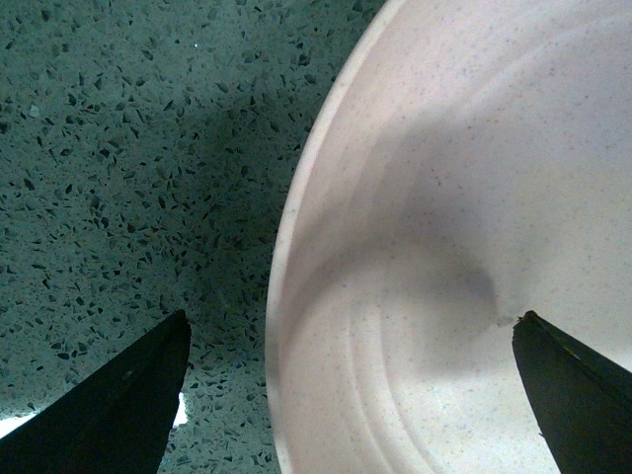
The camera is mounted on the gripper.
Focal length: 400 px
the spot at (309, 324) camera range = 96 mm
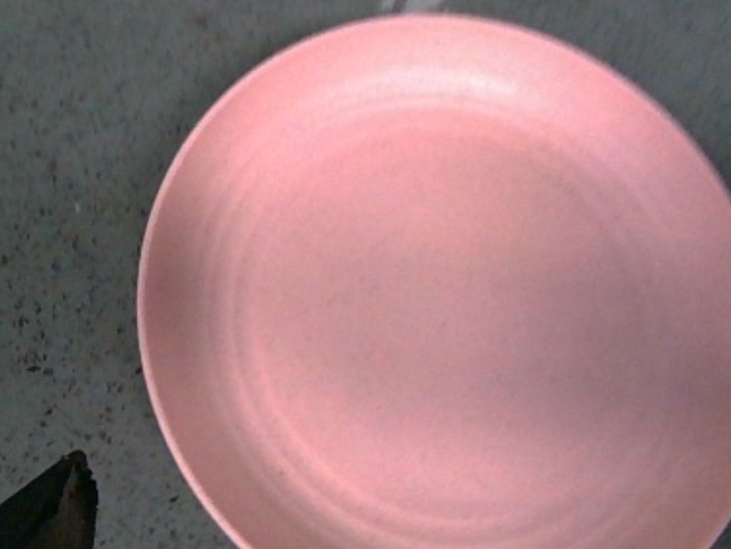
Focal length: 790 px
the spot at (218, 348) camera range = 266 mm
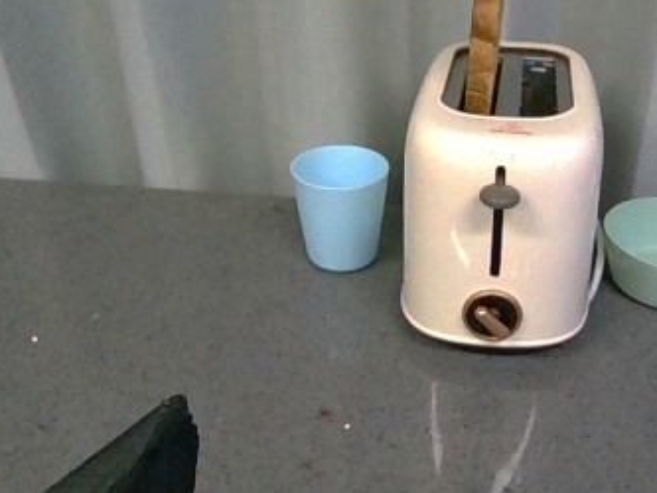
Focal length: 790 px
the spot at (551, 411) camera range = 493 mm
